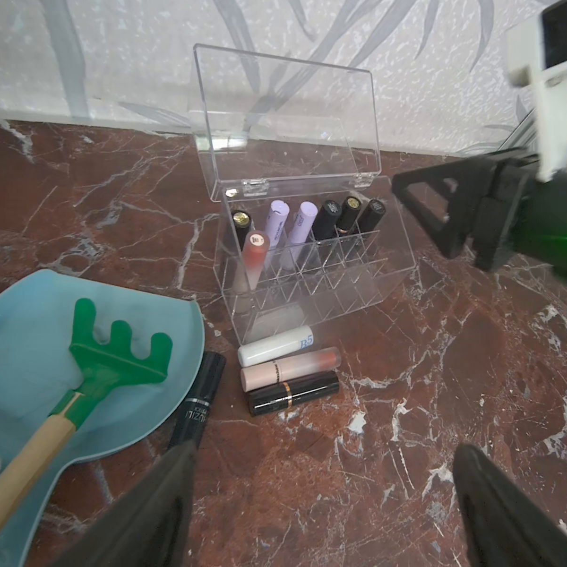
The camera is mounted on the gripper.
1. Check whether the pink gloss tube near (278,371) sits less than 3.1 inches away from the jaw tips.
Nope
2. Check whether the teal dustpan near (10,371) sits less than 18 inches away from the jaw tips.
Yep
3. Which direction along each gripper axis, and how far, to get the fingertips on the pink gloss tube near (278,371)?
Left: 1.5 inches / down: 3.9 inches / forward: 5.8 inches
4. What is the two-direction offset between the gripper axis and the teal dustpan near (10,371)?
Left: 8.5 inches / down: 2.5 inches
